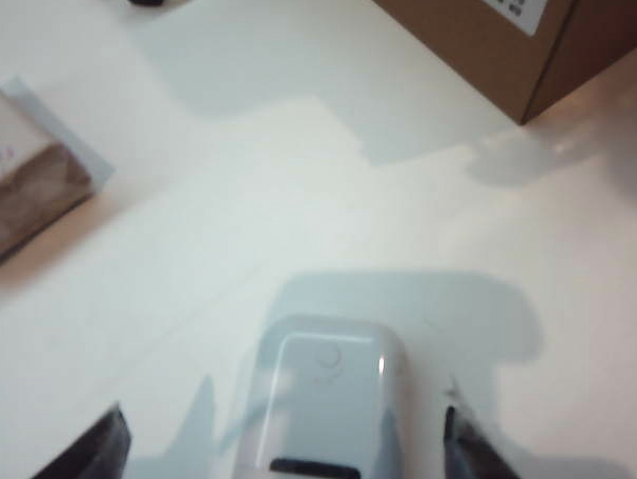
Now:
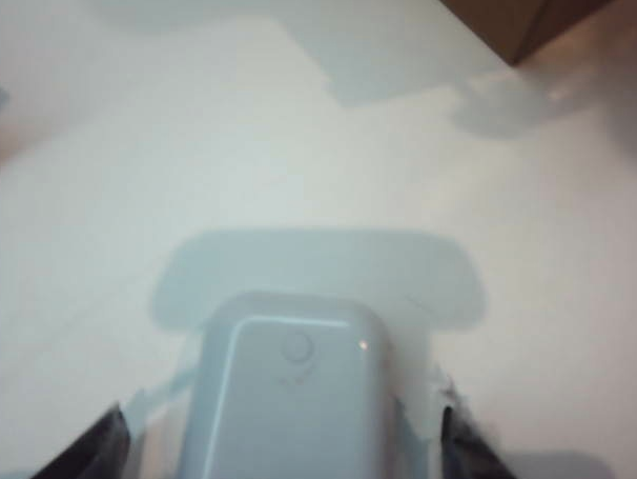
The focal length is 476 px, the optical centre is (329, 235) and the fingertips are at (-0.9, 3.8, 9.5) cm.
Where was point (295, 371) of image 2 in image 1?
[327, 374]
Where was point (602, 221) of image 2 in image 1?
[603, 258]
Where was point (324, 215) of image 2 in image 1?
[356, 253]
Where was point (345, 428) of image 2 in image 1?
[364, 420]
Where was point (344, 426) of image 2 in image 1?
[364, 418]
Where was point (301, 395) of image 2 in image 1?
[331, 393]
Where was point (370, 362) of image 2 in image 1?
[386, 368]
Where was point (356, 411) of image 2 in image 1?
[374, 406]
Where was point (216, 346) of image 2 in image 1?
[267, 355]
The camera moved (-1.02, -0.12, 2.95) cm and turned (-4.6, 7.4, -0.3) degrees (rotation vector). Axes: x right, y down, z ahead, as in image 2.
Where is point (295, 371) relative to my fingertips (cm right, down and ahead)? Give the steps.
Match in image 1: (327, 374)
Lens distortion: small
Corrected for the turn = (327, 374) rotated by (4.6, -7.4, 0.3) degrees = (265, 334)
Parallax in y = 334 - 371 = -37 px
Pixels from centre = 334 - 235 = 99 px
Depth = (focal length * move down - pixels from centre * move ahead) / parallax = (476 * (-0.12) - 99 * 2.95) / (-37) = (-57.12 - 292.05) / (-37) = -349.17 / (-37) = 9.4 cm
Right of the camera = (x - centre x) * depth / focal length = (295 - 329) * 9.4 / 476 = -0.7 cm
Down from the camera = (y - centre y) * depth / focal length = (371 - 235) * 9.4 / 476 = 2.7 cm
From the fingertips = (right, down, depth) - fingertips = (-0.7, 2.7, 9.4) - (-0.9, 3.8, 9.5) = (0.2, -1.1, -0.1) cm
Is that point where the fingertips would close? maybe
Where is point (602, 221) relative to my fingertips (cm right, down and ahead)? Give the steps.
Match in image 1: (603, 258)
Lens distortion: small
Corrected for the turn = (603, 258) rotated by (4.6, -7.4, 0.3) degrees = (526, 221)
Parallax in x = 526 - 602 = -76 px
Pixels from centre = 526 - 329 = 197 px
Depth = (focal length * move right - pixels from centre * move ahead) / parallax = (476 * (-1.02) - 197 * 2.95) / (-76) = (-485.52 - 581.15) / (-76) = -1066.67 / (-76) = 14.0 cm
Right of the camera = (x - centre x) * depth / focal length = (602 - 329) * 14.0 / 476 = 8.0 cm
Down from the camera = (y - centre y) * depth / focal length = (221 - 235) * 14.0 / 476 = -0.4 cm
From the fingertips = (right, down, depth) - fingertips = (8.0, -0.4, 14.0) - (-0.9, 3.8, 9.5) = (8.9, -4.2, 4.5) cm
Is that point where the fingertips would close? no
